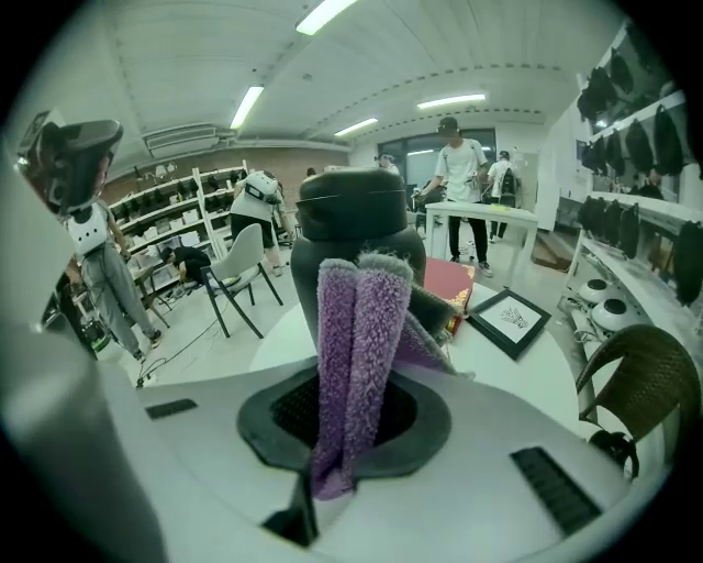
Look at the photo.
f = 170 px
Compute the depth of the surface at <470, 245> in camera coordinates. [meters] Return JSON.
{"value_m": 2.320}
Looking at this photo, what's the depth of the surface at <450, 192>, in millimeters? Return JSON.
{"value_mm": 1489}
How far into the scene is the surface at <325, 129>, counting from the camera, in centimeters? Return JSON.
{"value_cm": 332.7}
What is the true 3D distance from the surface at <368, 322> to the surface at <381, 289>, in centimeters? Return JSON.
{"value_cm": 1.4}
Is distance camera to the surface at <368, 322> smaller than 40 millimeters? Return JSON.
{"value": false}
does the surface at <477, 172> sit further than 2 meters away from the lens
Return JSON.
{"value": false}
